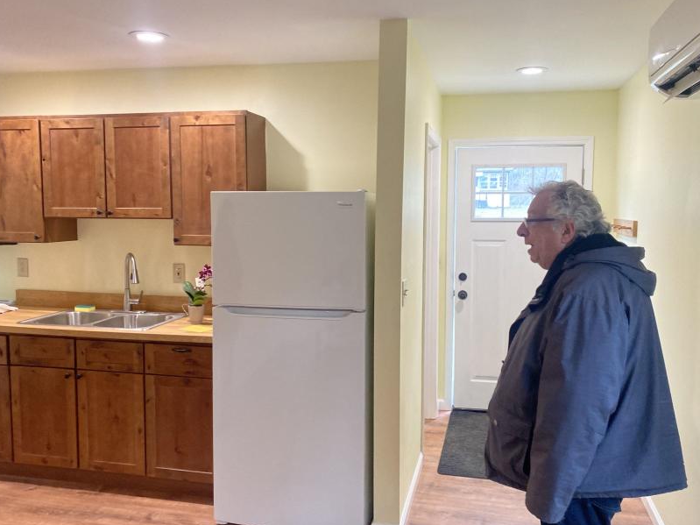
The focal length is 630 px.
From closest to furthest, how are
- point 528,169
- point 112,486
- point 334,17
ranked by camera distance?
point 334,17, point 112,486, point 528,169

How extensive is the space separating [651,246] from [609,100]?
4.51ft

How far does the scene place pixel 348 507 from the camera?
282 centimetres

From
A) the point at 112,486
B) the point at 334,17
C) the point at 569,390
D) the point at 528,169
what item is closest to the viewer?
the point at 569,390

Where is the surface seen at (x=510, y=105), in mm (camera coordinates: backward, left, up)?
(-4266, -1085, 1060)

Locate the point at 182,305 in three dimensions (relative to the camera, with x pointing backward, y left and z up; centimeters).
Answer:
(-380, 101, -26)

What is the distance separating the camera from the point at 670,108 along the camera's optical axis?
2.84 metres

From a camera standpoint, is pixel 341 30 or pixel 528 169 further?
pixel 528 169

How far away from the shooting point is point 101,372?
3.31 meters

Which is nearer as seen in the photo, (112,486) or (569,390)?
(569,390)

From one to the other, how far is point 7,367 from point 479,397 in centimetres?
308

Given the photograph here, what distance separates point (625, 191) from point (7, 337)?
12.0ft

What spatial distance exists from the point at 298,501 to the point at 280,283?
100 centimetres

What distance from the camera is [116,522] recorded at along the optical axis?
10.0 feet

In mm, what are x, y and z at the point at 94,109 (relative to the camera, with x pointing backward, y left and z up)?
(-3813, 1535, 920)

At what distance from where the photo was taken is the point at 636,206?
3508 millimetres

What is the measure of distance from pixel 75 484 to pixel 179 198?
5.49ft

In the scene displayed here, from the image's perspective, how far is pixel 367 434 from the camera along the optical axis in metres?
2.85

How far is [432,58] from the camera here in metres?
3.31

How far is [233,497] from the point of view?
9.70ft

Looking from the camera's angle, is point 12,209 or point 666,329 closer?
point 666,329

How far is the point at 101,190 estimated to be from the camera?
3558 mm

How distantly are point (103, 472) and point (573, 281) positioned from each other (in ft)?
9.23
